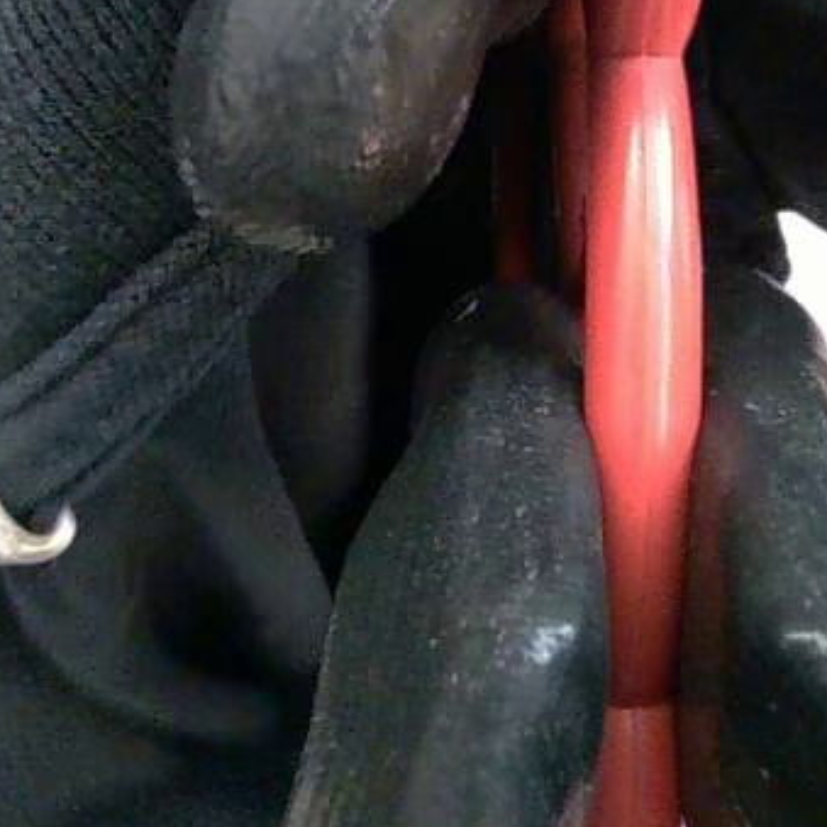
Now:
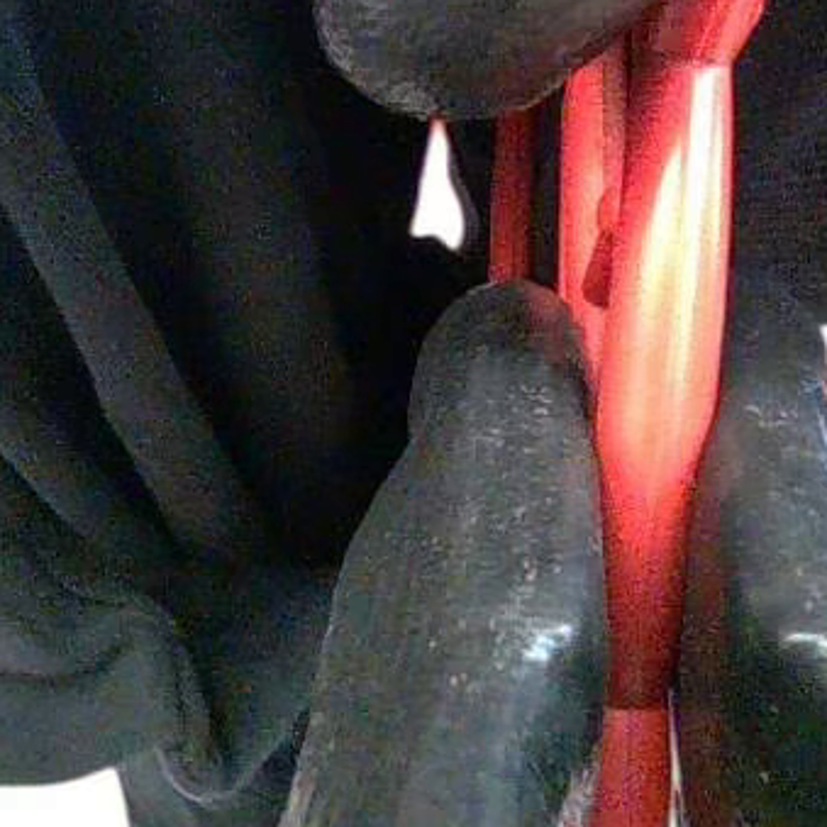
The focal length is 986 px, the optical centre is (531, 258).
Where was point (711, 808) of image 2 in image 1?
on the gripper
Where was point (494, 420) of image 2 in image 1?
on the gripper
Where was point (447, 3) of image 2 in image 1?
moved
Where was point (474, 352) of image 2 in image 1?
on the gripper
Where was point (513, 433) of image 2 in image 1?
on the gripper
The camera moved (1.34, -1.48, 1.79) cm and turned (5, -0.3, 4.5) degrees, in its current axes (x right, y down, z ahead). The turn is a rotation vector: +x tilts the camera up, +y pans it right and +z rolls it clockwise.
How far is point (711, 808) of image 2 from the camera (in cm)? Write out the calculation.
Same point in image 1: it moves with the camera, so can't triangulate
Estimated depth ~ 6.1 cm
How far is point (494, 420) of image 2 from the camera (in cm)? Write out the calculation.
Same point in image 1: it moves with the camera, so can't triangulate
Estimated depth ~ 6.8 cm
